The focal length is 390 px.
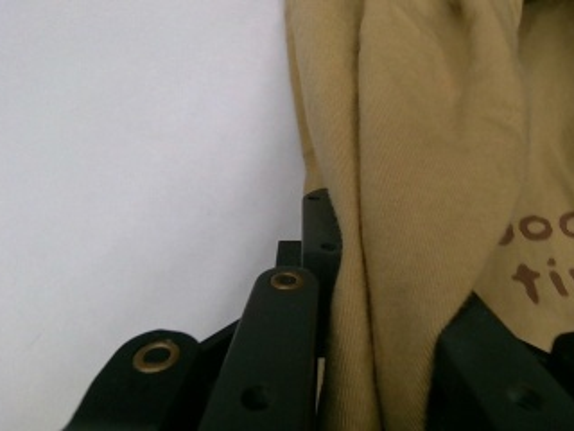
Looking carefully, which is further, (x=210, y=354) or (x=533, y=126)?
(x=533, y=126)

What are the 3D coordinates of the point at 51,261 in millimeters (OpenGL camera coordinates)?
(-81, -16, -139)

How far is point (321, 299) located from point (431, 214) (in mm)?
29

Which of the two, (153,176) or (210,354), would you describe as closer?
(210,354)

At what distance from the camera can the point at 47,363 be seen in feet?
0.407

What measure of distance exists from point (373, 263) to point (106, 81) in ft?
0.483

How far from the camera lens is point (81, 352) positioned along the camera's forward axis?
0.124 meters

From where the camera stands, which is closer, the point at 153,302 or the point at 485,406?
the point at 485,406

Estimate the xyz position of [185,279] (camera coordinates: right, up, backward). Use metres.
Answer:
(-0.033, -0.021, -0.131)

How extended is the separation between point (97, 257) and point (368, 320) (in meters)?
0.101

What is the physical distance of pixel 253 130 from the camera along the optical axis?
0.152m

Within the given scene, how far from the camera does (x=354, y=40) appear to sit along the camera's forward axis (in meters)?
0.125

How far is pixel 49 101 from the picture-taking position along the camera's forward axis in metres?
0.169

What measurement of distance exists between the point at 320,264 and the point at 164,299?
0.068m

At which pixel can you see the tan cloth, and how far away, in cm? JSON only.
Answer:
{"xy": [415, 180], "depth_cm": 8.4}

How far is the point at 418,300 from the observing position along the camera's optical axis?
0.070m

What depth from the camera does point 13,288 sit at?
136mm

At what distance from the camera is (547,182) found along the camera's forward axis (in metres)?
0.114
